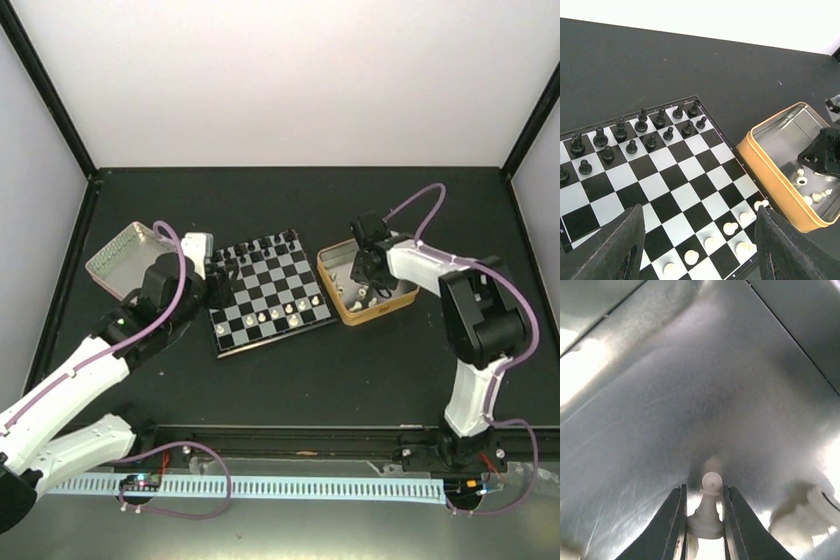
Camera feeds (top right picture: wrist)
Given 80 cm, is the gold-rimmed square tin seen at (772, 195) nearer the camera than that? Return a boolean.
true

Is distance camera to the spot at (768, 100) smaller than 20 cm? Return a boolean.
false

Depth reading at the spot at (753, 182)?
approximately 36.2 cm

